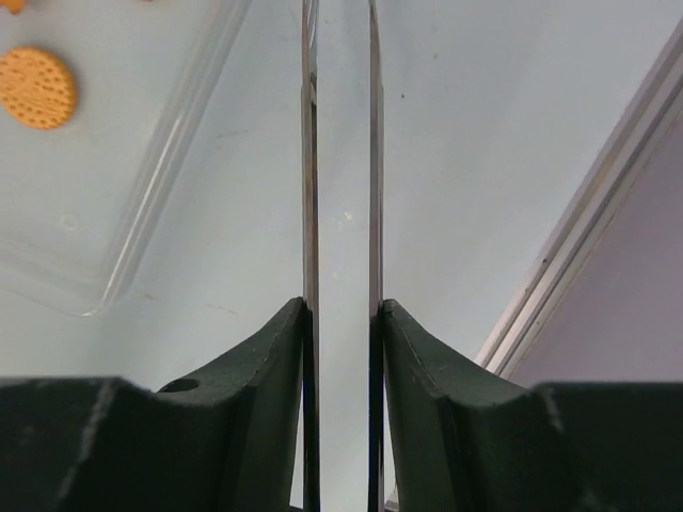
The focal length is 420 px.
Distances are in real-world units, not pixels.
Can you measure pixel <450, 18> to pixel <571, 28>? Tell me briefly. approx 8.4 centimeters
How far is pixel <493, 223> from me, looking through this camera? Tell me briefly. Estimated at 32.1 centimeters.
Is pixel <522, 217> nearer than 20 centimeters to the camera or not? no
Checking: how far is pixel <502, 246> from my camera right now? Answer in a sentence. I'd say 32.8 centimeters.
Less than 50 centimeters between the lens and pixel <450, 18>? yes
